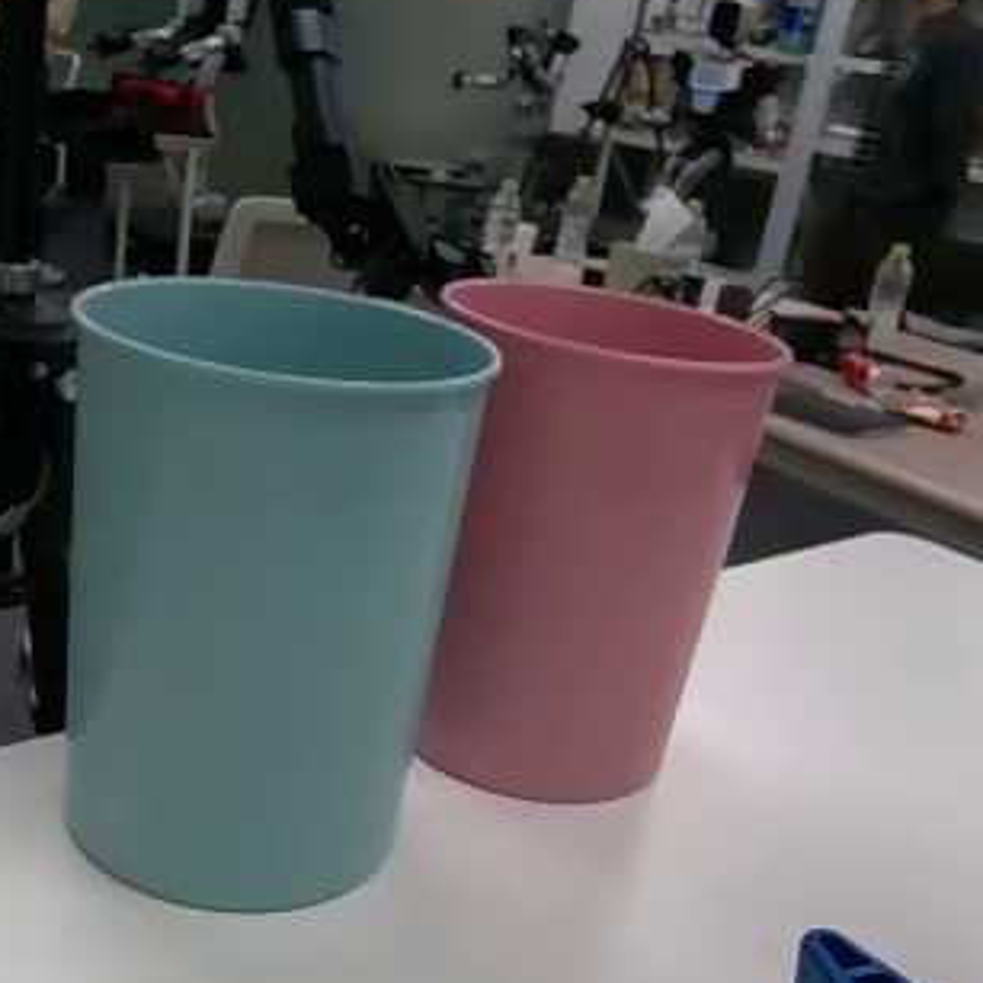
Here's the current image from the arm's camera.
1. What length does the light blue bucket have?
Approximately 267mm.
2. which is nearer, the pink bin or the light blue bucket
The light blue bucket.
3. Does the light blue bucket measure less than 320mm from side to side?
Yes.
